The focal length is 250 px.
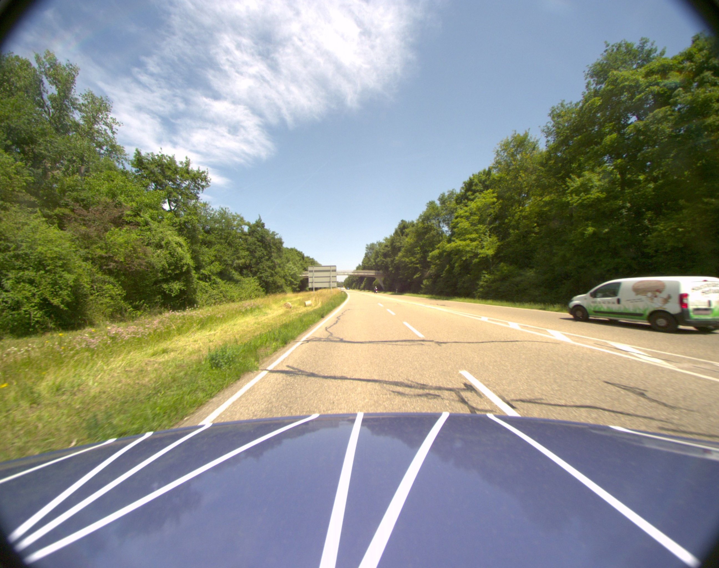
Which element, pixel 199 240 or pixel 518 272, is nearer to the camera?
pixel 518 272

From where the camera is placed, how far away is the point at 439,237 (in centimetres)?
4152

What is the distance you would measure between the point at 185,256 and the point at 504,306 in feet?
78.6

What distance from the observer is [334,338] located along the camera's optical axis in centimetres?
819

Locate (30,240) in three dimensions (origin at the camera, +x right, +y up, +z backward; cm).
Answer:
(-1294, 182, -990)

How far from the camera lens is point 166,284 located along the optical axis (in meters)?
18.1

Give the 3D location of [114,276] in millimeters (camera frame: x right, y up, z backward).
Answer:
(-13434, 580, -13757)

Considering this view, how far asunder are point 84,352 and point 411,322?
9.97 m

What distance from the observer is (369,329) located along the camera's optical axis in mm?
9763

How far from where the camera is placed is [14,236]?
9697 millimetres

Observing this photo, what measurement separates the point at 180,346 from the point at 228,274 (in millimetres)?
37806

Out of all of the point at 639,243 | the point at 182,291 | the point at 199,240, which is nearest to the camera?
the point at 639,243

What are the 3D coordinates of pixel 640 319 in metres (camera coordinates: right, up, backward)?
(8.88, -1.04, -8.01)

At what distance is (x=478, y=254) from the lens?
106ft

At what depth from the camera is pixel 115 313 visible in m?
13.4

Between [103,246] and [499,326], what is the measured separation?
64.1 feet

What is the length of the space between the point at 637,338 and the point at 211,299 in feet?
96.2

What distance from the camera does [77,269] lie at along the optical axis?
1081 centimetres

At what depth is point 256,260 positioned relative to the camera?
141 feet

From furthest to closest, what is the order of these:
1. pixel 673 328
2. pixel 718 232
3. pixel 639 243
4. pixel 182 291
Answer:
pixel 182 291, pixel 639 243, pixel 718 232, pixel 673 328

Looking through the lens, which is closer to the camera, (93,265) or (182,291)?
(93,265)

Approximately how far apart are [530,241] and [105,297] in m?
34.1
